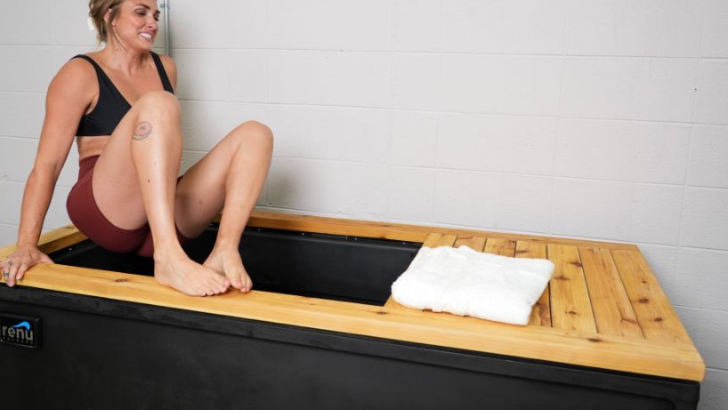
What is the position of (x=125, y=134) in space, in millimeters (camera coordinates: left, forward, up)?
(617, 1848, 181)

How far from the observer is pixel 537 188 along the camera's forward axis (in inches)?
92.3

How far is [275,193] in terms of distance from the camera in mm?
2627

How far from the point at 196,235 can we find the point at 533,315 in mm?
1058

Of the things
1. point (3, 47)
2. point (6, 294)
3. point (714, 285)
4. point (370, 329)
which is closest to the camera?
point (370, 329)

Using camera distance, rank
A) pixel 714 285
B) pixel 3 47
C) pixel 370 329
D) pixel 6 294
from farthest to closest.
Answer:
pixel 3 47, pixel 714 285, pixel 6 294, pixel 370 329

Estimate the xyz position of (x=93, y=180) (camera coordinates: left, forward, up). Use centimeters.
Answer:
(74, 195, 7)

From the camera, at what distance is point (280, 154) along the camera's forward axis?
2.59 meters

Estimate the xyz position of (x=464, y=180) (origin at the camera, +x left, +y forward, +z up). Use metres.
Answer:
(-0.33, 2.41, 0.08)

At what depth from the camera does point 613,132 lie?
2249 mm

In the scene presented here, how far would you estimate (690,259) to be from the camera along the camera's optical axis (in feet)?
7.39

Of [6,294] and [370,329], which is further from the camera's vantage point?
[6,294]

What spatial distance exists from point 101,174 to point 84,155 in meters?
0.25

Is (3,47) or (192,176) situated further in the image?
(3,47)

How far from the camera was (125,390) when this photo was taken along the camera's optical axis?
1.79m

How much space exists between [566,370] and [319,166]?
1.32 m

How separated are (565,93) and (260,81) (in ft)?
3.43

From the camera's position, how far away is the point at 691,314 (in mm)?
2278

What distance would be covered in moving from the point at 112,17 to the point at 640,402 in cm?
176

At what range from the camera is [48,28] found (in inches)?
109

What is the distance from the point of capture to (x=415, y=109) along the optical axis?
2.41 metres

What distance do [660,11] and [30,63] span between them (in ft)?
7.52

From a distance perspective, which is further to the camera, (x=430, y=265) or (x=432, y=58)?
(x=432, y=58)
